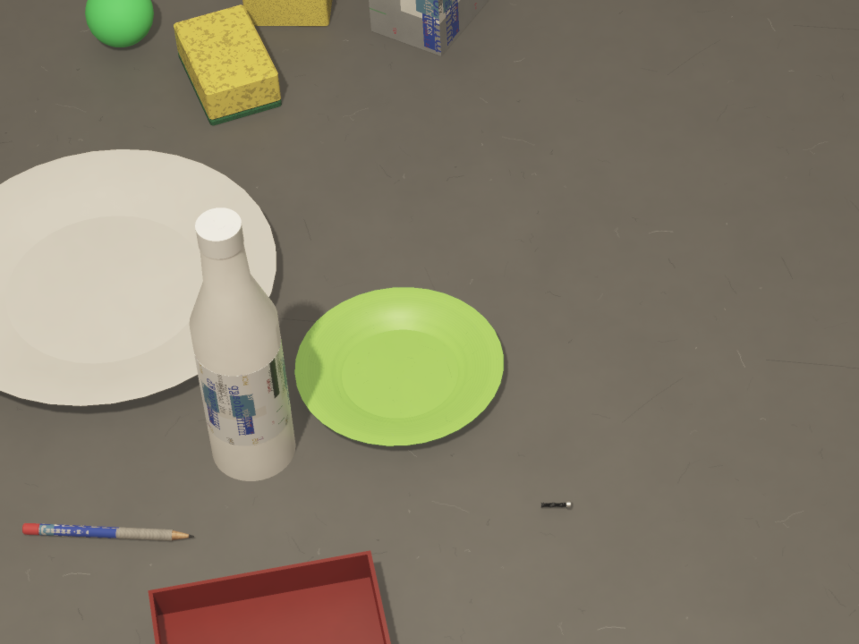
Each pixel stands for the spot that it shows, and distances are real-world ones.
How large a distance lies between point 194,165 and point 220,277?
0.339m

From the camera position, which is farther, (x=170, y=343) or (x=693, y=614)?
(x=170, y=343)

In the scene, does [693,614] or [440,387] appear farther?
[440,387]

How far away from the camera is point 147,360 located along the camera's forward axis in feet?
5.872

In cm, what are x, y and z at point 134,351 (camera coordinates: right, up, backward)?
(-21.9, -2.2, -180.1)

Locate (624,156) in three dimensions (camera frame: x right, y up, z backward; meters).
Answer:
(0.154, 0.131, -1.921)

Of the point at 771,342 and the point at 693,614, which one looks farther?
the point at 771,342

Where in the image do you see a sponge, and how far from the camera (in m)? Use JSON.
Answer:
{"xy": [227, 64], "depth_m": 1.959}

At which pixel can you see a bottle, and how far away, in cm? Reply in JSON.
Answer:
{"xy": [239, 357], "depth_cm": 162.0}

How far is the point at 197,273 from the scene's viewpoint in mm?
1851

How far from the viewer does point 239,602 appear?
5.401 feet

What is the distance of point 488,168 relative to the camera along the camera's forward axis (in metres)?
1.918

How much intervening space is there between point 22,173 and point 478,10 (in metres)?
0.411

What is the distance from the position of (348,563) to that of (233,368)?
0.505 feet

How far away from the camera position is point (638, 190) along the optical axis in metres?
1.895

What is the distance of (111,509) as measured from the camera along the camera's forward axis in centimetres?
170.8

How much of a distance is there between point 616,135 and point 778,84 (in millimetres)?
144

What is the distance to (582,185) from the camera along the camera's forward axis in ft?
6.236

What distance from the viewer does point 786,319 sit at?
1798 millimetres
